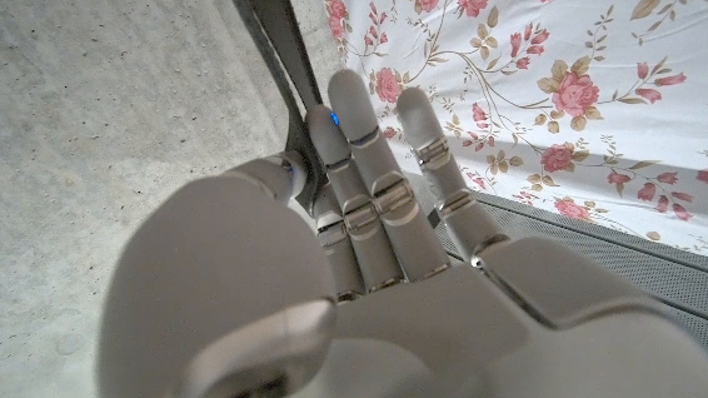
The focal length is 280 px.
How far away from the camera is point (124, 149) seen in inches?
23.52

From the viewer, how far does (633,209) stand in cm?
43.4

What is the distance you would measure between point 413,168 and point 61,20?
76.8 centimetres

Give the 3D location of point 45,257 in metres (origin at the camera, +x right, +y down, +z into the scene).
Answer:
(-0.613, 0.108, 0.550)

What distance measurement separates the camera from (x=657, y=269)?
1105mm

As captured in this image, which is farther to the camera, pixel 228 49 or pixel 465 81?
pixel 228 49

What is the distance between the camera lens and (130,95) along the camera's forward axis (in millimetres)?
585

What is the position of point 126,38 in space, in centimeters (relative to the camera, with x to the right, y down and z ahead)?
(-44.7, -28.9, 56.4)

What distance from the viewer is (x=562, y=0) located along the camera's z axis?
15.17 inches

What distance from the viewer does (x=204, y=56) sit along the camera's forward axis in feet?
2.17

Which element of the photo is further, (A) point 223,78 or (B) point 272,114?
(B) point 272,114

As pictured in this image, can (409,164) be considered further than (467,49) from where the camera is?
Yes

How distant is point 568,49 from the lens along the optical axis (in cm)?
40.5

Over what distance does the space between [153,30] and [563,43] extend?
0.74m

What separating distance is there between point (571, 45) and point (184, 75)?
28.73 inches

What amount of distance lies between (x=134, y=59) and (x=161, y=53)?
0.05m

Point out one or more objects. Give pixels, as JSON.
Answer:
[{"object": "belt", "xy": [277, 43]}]

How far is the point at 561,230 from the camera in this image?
4.412 feet
